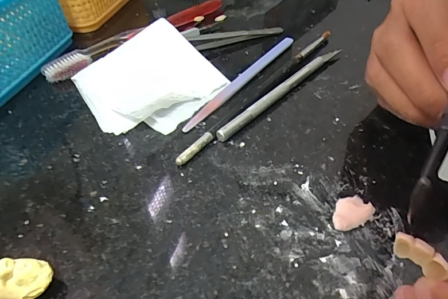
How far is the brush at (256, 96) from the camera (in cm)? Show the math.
Edges: (176, 164), (329, 31)
Real size across the line of sight: about 15.2 cm
Apparent size = sqrt((329 - 176)^2 + (164 - 31)^2) = 203 px
Focal length: about 340 px
Distance = focal length * real size / apparent size = 340 * 15.2 / 203 = 25.5 cm
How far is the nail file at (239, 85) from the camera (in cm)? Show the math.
Edges: (182, 132), (290, 37)
Real size across the line of sight: about 11.2 cm
Apparent size = sqrt((290 - 182)^2 + (132 - 37)^2) = 144 px
Distance = focal length * real size / apparent size = 340 * 11.2 / 144 = 26.4 cm
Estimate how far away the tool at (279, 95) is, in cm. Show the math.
Edges: (219, 141), (338, 49)
Real size across the line of sight: about 11.0 cm
Apparent size = sqrt((338 - 219)^2 + (141 - 49)^2) = 150 px
Distance = focal length * real size / apparent size = 340 * 11.0 / 150 = 24.9 cm
